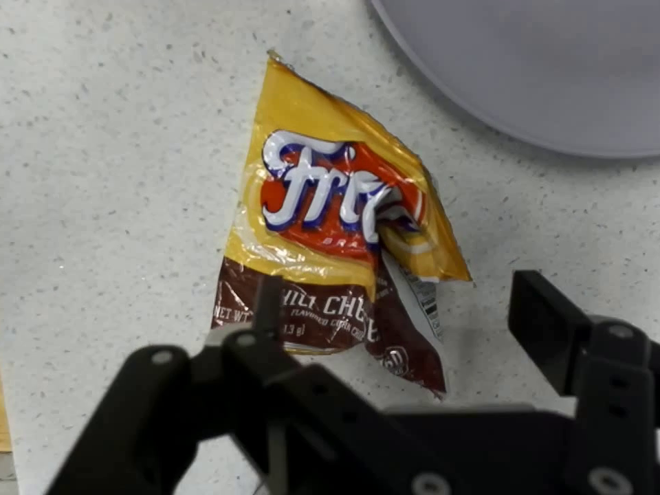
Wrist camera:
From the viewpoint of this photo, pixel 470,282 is 25.6 centimeters away.
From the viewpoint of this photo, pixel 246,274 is 22.8 centimeters away.
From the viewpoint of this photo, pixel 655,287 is 27.1 centimeters away.
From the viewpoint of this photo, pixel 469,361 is 27.4 centimeters away.
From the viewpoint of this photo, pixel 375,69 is 21.1 centimeters away.
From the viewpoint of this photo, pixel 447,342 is 26.8 centimeters away.
